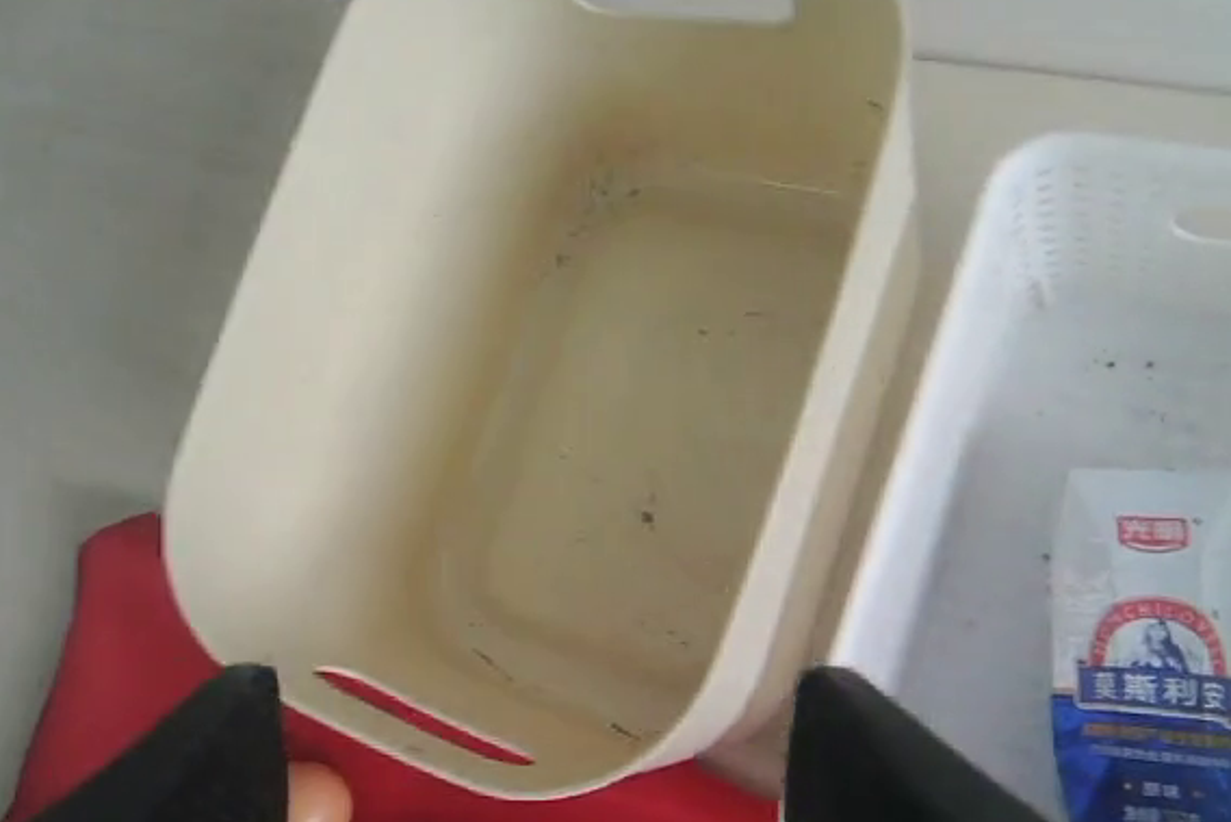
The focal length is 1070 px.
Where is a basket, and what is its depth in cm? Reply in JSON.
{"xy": [529, 428], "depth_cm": 43.2}
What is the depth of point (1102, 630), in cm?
29.5
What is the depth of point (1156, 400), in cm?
34.3
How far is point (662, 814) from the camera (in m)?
0.369
